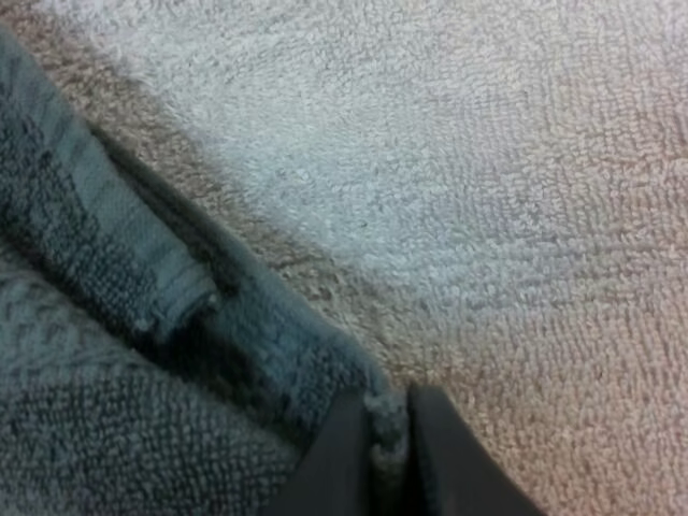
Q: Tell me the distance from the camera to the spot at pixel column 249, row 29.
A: Its depth is about 17.6 cm.
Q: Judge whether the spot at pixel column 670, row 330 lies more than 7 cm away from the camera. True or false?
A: true
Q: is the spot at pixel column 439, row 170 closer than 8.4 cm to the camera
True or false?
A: false
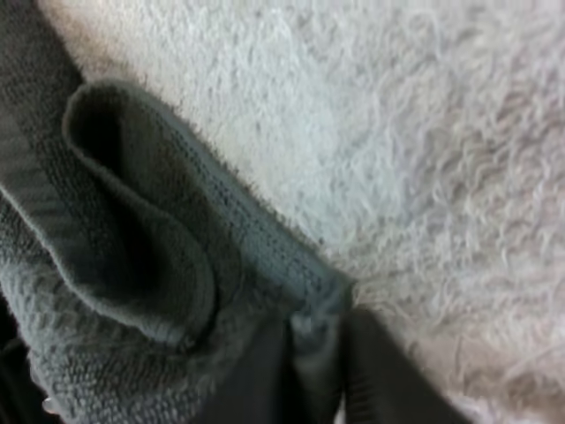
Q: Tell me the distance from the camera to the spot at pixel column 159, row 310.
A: Its depth is about 16.8 cm.
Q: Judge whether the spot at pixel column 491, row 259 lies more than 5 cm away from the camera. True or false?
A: true
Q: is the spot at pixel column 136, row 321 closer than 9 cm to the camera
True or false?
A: false
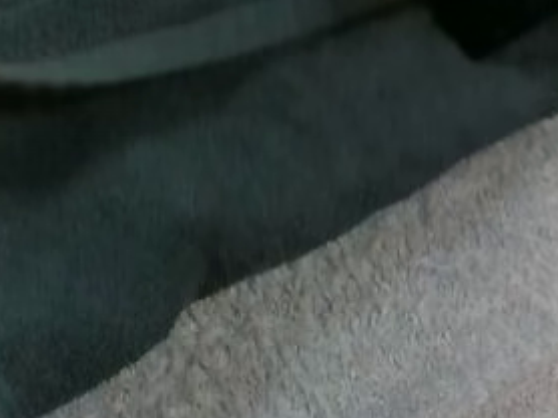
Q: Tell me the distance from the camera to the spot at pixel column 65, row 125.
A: Its depth is about 32.5 cm.
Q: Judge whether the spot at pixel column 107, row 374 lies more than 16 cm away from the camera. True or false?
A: true
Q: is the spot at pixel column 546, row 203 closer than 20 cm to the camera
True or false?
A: false
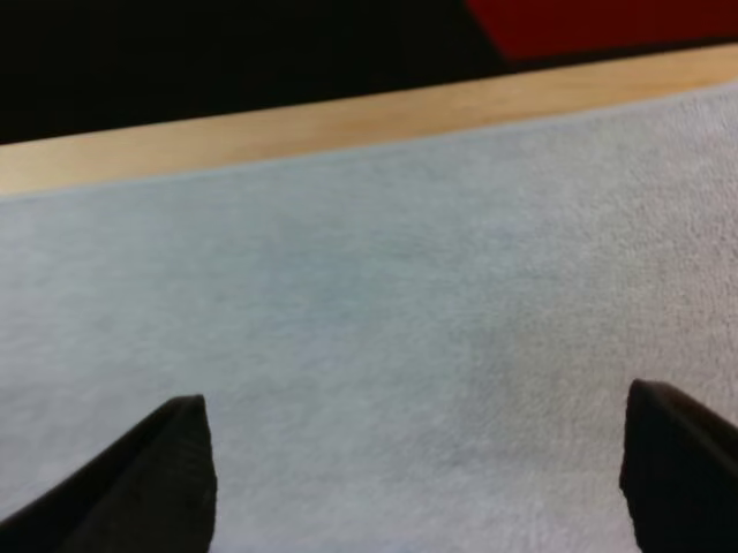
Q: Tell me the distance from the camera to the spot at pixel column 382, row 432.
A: Its depth is about 34.0 cm.
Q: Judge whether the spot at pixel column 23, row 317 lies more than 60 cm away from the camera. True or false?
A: false
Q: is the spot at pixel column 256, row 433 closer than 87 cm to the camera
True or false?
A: true
